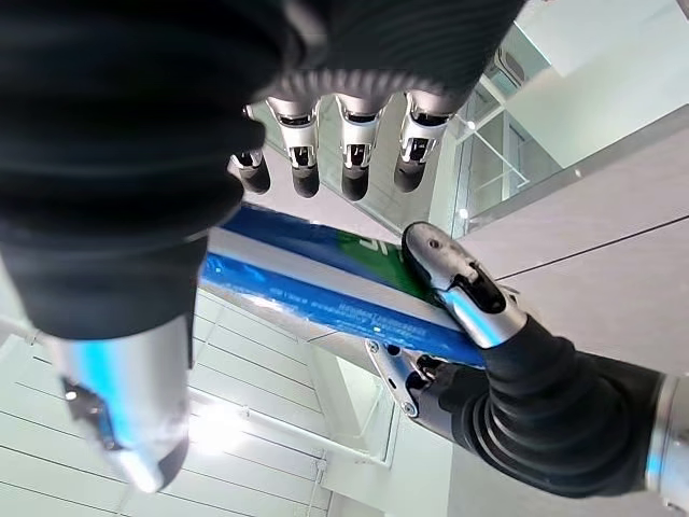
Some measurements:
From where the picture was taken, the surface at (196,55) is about 4.7 centimetres away.
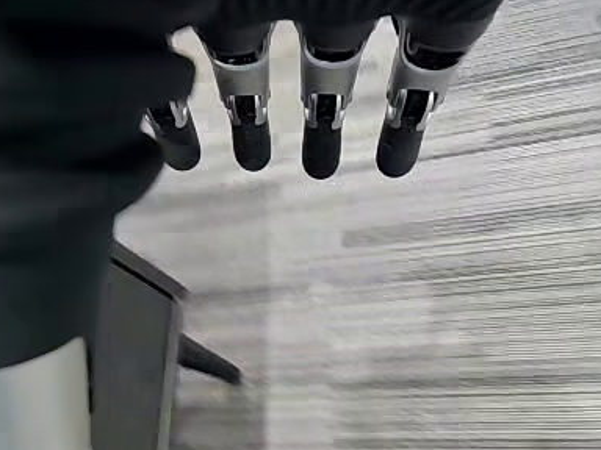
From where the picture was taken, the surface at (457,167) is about 72.6 centimetres away.
